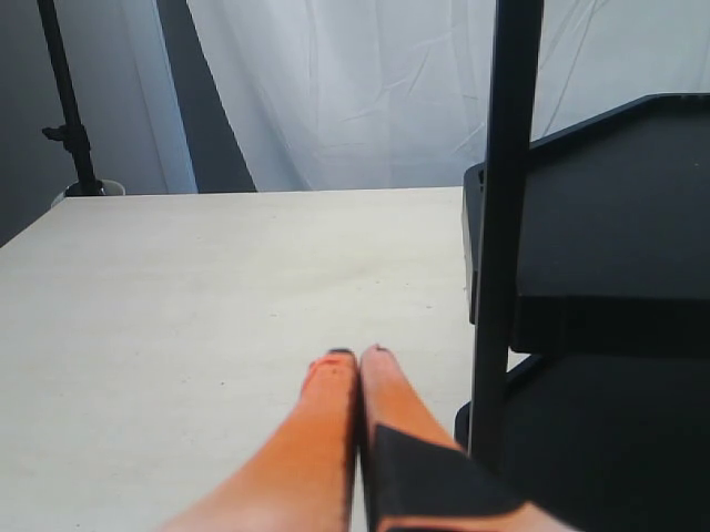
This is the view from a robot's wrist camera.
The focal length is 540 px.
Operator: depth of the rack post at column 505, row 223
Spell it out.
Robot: Nineteen centimetres.
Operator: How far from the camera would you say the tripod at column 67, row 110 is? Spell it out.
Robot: Seventy-four centimetres.
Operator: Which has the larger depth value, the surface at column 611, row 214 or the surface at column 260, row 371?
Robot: The surface at column 260, row 371.
